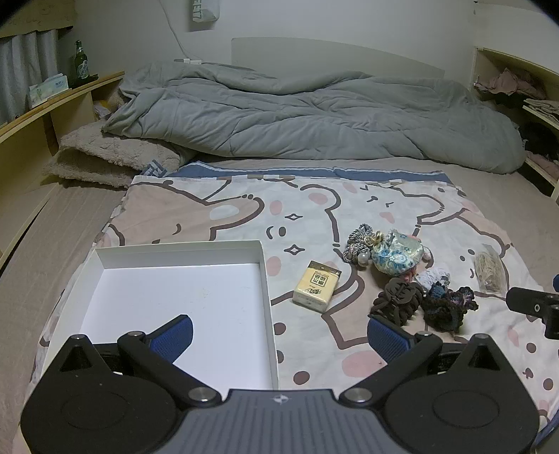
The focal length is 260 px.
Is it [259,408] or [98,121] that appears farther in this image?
[98,121]

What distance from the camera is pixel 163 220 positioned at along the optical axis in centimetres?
55.2

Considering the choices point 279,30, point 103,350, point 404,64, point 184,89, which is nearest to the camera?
point 103,350

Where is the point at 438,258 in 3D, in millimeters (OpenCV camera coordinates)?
(327, 57, 472)

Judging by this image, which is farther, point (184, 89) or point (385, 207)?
point (184, 89)

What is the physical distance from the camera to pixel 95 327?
0.325 m

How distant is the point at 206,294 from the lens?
0.398 meters

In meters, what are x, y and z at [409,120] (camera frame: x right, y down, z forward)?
(0.493, -0.424, 0.874)

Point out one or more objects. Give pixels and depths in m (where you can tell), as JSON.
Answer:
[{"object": "shallow white cardboard tray", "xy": [182, 298], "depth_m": 0.388}, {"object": "black-and-white twisted cord hair tie", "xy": [359, 238]}]

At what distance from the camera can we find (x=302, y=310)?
1.244 ft

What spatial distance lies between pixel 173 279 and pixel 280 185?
34.7 centimetres

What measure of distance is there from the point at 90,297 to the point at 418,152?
1075 millimetres

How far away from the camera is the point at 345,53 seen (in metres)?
1.080

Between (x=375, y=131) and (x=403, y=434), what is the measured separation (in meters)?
0.950

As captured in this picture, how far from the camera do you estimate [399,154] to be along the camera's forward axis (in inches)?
34.57

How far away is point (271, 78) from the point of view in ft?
3.570

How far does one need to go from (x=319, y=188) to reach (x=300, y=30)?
3.087ft

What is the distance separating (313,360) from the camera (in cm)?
31.4
